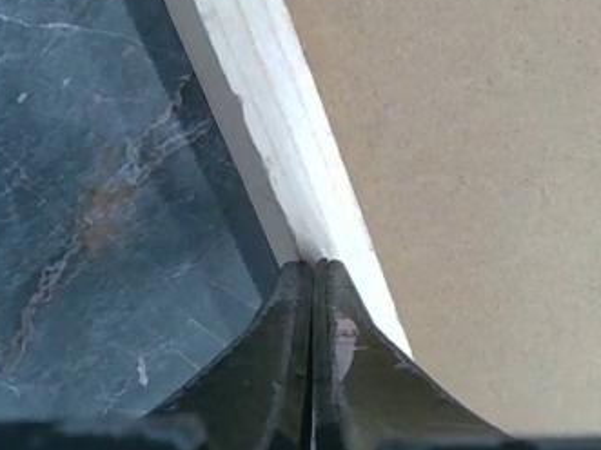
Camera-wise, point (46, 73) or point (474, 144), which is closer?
Point (46, 73)
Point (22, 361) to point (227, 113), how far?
0.062 meters
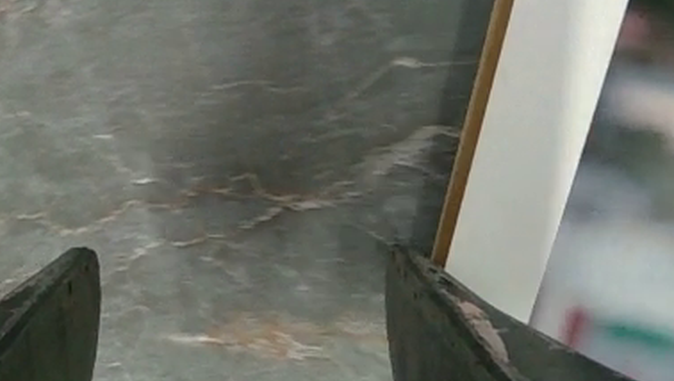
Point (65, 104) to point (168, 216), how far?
0.034 meters
